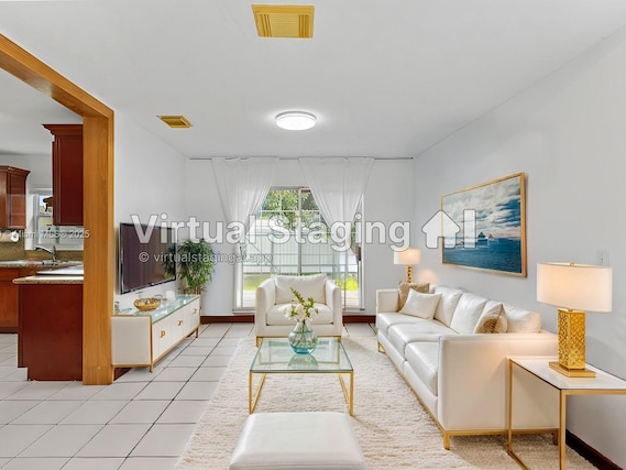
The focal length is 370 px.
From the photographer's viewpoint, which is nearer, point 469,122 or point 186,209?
point 469,122

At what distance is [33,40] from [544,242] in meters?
3.90

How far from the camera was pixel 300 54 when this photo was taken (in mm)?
2573

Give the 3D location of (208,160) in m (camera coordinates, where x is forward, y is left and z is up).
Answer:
(6.10, 1.71, 1.22)

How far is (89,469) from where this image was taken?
2244 millimetres

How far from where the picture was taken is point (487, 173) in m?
3.83

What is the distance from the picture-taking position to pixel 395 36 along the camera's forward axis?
235cm

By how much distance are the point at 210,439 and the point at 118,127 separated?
121 inches

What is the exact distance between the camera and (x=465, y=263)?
13.9ft

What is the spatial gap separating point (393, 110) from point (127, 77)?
2.43 metres

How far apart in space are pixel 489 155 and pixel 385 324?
209 cm

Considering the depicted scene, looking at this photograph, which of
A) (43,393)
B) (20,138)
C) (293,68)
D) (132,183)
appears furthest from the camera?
(20,138)

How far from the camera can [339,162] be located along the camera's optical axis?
604 centimetres

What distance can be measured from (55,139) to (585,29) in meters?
4.46

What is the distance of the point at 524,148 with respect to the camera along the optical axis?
323cm

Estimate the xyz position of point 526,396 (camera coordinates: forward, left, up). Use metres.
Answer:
(2.50, -1.41, -1.07)

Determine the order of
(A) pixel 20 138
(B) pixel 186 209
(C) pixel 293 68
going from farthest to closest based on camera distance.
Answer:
(B) pixel 186 209 > (A) pixel 20 138 > (C) pixel 293 68

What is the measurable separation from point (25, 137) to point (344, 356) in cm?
489

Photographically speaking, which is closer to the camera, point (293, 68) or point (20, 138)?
point (293, 68)

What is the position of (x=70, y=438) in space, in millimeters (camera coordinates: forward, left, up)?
(2594, 1697, -1427)

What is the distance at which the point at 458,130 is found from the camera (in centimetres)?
450

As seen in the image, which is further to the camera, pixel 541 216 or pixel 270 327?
pixel 270 327

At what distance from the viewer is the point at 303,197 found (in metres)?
6.19
